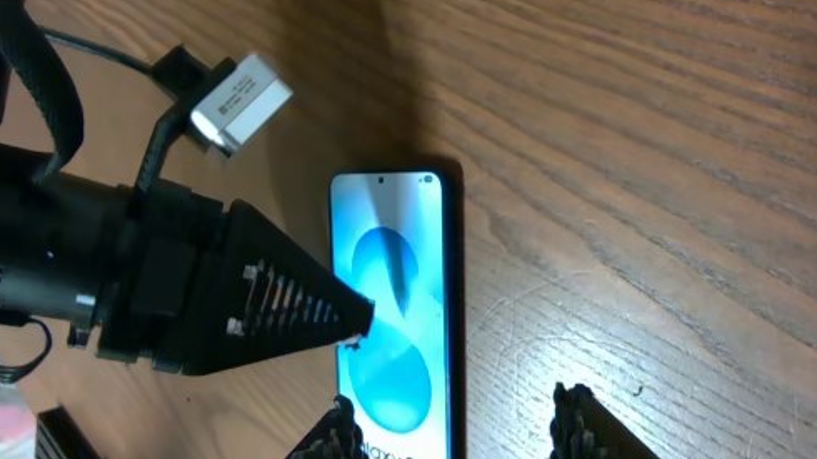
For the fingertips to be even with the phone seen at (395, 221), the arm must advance 6.4 inches.
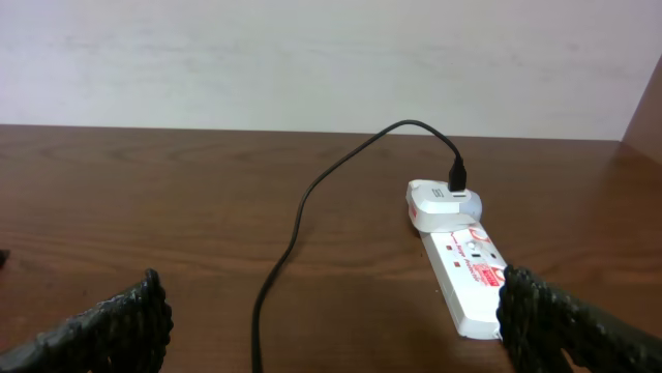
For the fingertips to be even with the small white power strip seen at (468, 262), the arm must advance 6.9 inches.
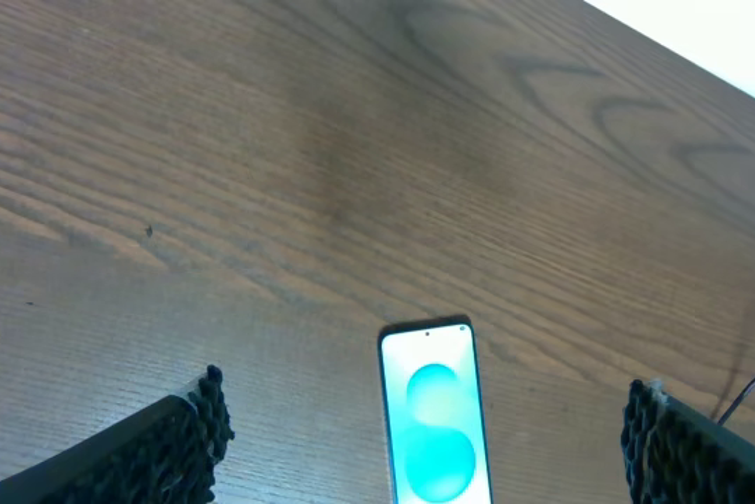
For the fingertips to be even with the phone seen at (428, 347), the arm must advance 8.1 inches.
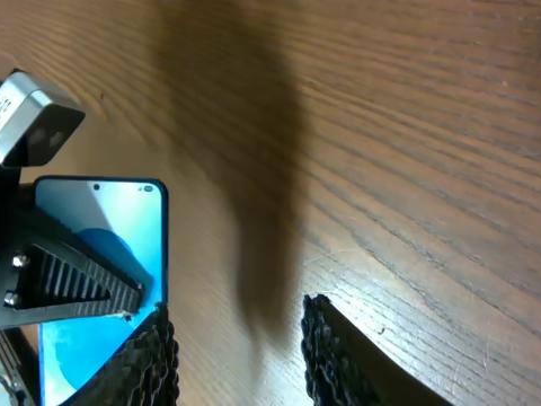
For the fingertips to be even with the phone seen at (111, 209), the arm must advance 3.9 inches.
